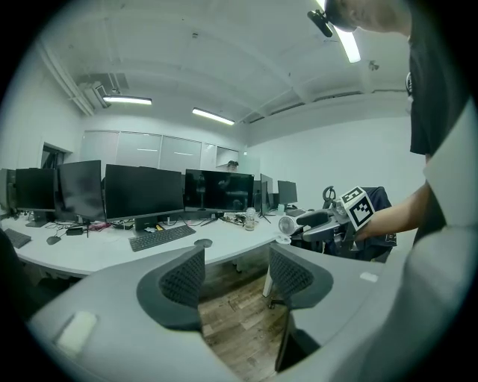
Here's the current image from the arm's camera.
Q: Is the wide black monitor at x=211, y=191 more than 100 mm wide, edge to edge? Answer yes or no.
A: yes
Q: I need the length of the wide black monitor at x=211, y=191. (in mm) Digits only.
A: 607
